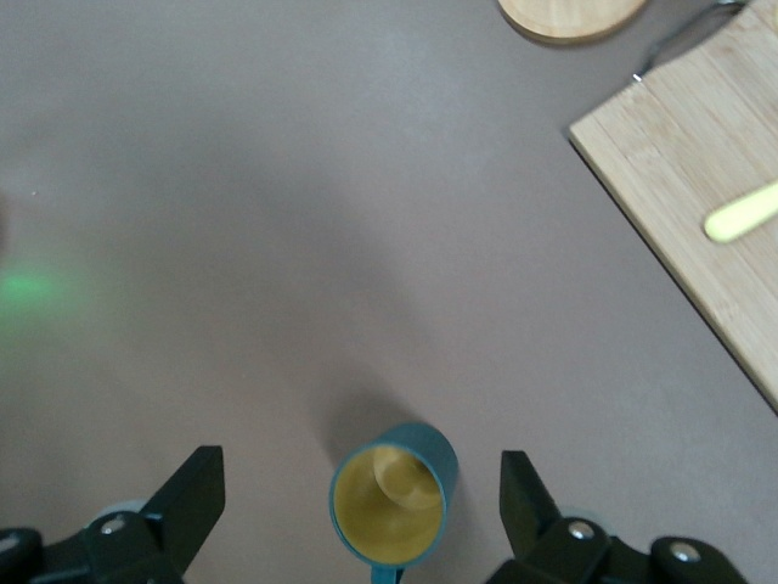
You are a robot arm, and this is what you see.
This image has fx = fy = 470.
what's the in-plane offset to the cup from the tool tip's line
Give it in mm.
Answer: Right 9 mm and down 123 mm
if the hand moves 430 mm straight ahead, does it still fall short of the cup
Return a boolean.
Answer: False
